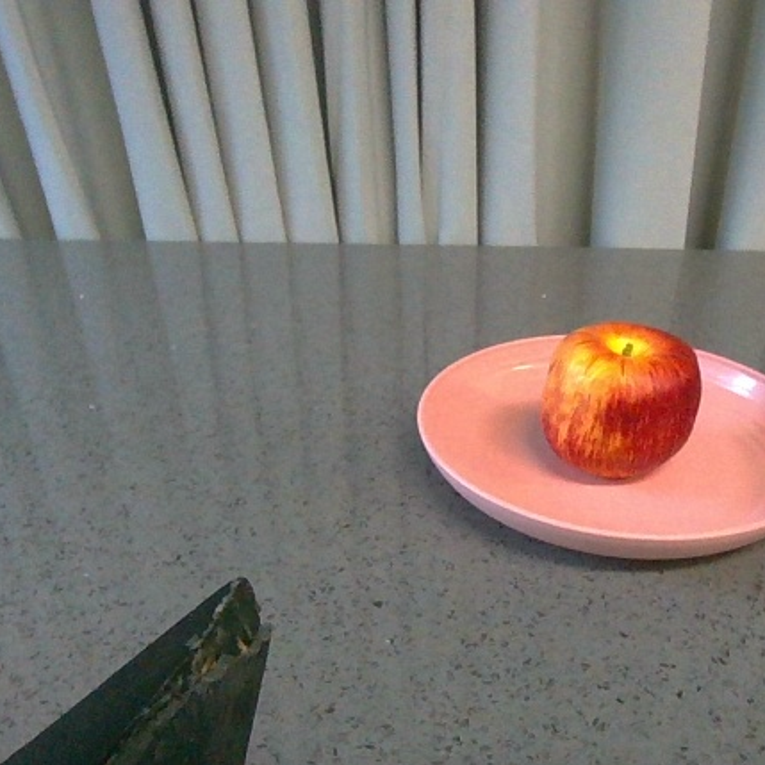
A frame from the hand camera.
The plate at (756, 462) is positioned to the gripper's right.
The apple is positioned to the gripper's right.
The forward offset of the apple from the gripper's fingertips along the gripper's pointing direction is 0.186 m.
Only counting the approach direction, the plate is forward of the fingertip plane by 0.214 m.
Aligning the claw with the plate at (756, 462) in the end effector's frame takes 0.125 m to the right and 0.113 m down.
